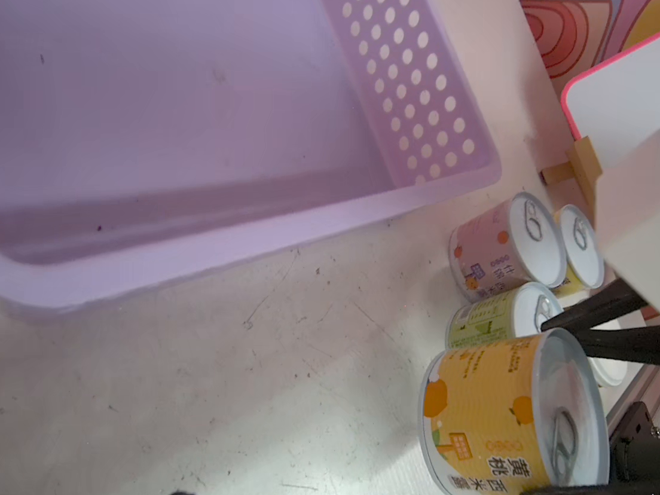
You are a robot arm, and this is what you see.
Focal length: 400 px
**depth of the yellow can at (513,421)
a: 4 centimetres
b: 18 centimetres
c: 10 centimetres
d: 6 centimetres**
b

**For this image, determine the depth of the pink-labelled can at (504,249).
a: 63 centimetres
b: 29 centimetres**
b

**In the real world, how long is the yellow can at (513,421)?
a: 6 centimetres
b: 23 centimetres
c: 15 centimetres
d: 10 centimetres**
d

